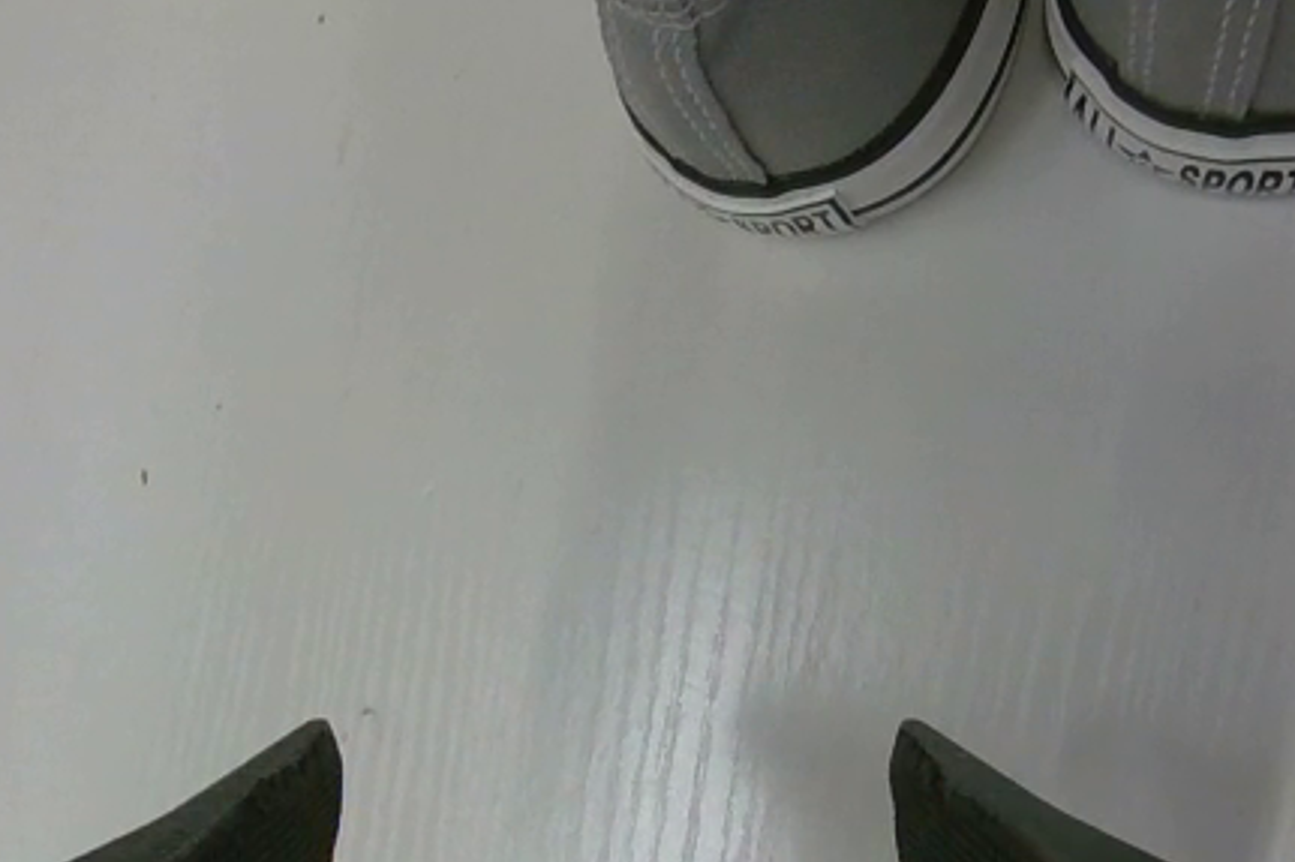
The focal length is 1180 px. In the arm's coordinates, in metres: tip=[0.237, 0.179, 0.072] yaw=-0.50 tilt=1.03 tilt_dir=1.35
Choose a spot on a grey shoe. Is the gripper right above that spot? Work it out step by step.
Grey shoe: at (1269, 28)
Spot straight below the gripper: (761, 740)
Error right in the picture ≈ 0.079 m
Error up in the picture ≈ 0.084 m
Picture right, in the arm's axes = (cos(yaw), sin(yaw)) = (cos(-0.50), sin(-0.50)) = (0.878, -0.479)
Picture up, in the arm's axes = (-sin(yaw), cos(yaw)) = (0.479, 0.878)
Move = error right × picture right + error up × picture up = 0.079 × (0.878, -0.479) + 0.084 × (0.479, 0.878) = (0.110, 0.036) m
New position = tip + move = (0.237, 0.179) + (0.110, 0.036) = (0.347, 0.215) m
Length of the move = √(0.110² + 0.036²) = 0.116 m
Lined up (within 0.02 m)? 0.116 ≥ 0.02, so no
